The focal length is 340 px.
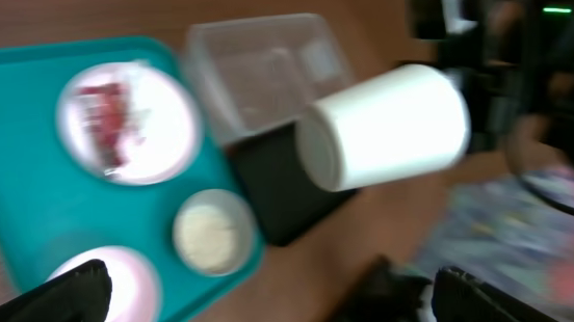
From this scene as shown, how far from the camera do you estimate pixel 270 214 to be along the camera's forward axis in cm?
59.0

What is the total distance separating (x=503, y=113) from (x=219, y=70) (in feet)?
1.567

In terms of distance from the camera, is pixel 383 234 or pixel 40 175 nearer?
pixel 40 175

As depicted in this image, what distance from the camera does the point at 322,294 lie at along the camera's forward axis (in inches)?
23.99

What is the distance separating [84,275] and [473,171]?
41.21 inches

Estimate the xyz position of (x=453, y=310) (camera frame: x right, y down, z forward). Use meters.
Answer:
(0.042, 0.038, 0.087)

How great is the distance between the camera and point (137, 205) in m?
0.455

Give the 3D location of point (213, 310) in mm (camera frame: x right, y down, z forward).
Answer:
(-105, 213, 479)

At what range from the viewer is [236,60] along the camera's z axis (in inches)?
25.49

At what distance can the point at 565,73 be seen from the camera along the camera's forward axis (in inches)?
11.29

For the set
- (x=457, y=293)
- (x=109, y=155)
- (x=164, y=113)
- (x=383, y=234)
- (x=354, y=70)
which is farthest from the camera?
(x=354, y=70)

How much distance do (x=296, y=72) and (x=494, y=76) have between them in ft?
1.707

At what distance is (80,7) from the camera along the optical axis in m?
0.488

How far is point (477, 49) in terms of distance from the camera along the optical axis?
26.4 centimetres

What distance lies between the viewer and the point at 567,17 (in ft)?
0.879

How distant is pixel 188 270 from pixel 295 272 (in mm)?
197

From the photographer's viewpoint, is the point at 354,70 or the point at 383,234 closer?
the point at 383,234

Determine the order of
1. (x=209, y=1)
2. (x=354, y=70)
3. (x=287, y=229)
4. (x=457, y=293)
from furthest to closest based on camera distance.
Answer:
(x=354, y=70)
(x=209, y=1)
(x=287, y=229)
(x=457, y=293)

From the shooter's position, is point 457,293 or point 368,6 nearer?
point 457,293

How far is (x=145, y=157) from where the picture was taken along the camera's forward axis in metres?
0.474

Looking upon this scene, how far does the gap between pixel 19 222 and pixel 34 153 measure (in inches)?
3.33

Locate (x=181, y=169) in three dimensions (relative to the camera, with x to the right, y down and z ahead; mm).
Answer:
(-161, 13, 509)

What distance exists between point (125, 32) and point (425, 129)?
49.4 cm
